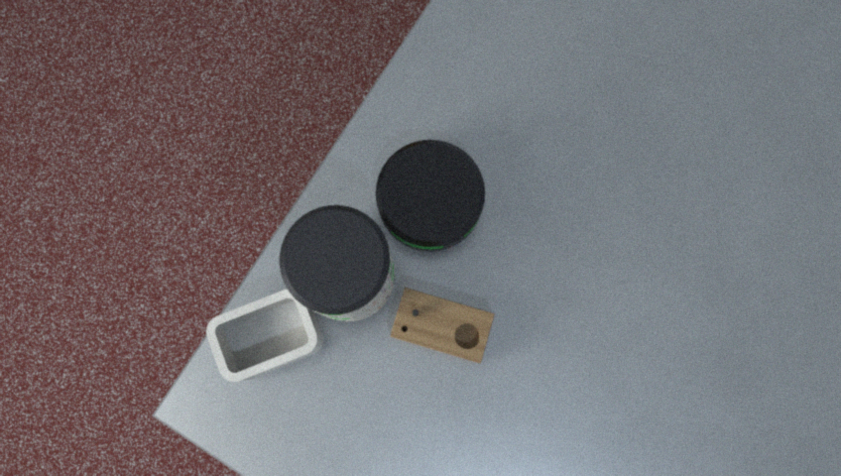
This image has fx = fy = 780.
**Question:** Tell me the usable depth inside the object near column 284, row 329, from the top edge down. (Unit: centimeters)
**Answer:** 3.2 cm.

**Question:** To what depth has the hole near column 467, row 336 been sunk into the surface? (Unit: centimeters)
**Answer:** 1.1 cm.

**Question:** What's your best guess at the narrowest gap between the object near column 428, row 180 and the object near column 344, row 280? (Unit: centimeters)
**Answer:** 0.9 cm.

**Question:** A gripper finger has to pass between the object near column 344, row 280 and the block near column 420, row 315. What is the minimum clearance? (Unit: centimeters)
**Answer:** 0.9 cm.

